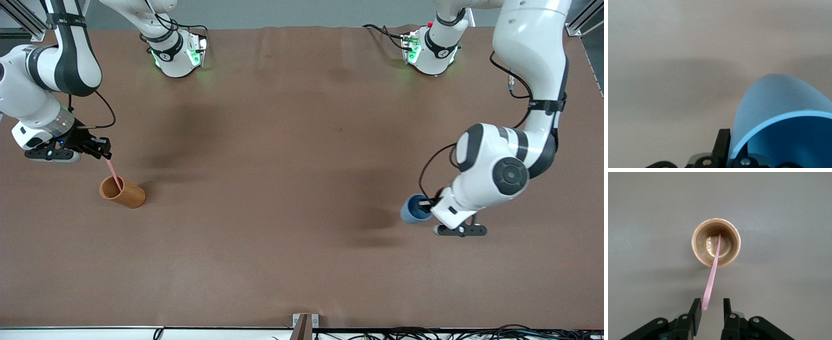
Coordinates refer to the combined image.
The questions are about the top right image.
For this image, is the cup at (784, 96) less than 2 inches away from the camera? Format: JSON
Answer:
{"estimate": false}
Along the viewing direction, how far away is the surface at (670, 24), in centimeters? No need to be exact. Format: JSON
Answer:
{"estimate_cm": 29}
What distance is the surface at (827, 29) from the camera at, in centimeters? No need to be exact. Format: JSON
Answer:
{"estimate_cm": 28}
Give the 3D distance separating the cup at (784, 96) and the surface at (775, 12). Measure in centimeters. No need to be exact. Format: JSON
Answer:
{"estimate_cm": 16}
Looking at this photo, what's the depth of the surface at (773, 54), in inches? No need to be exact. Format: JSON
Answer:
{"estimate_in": 11}
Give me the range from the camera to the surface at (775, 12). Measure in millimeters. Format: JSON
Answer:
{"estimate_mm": 276}
